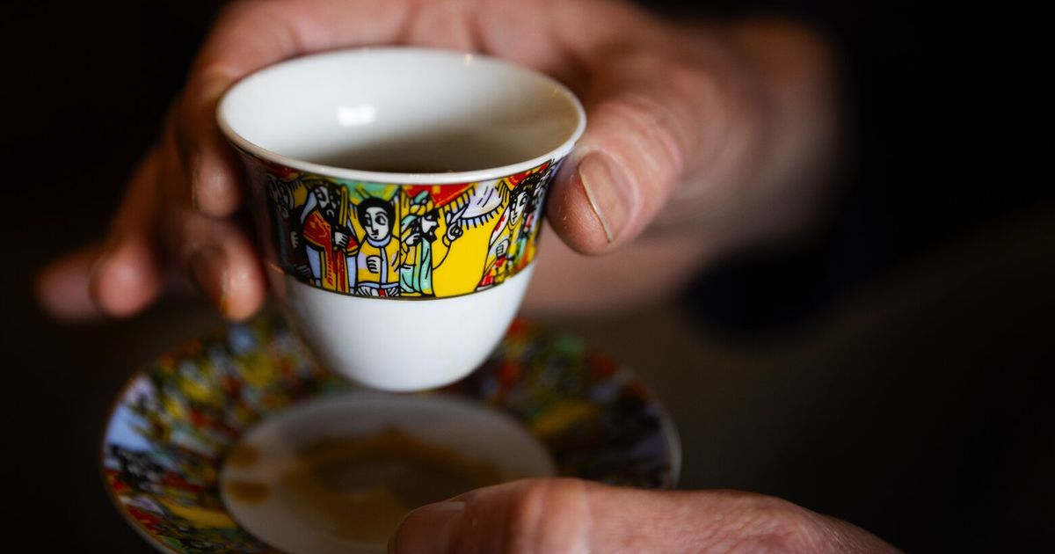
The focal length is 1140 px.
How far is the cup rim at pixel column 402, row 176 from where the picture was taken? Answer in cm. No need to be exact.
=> 19 cm, roughly.
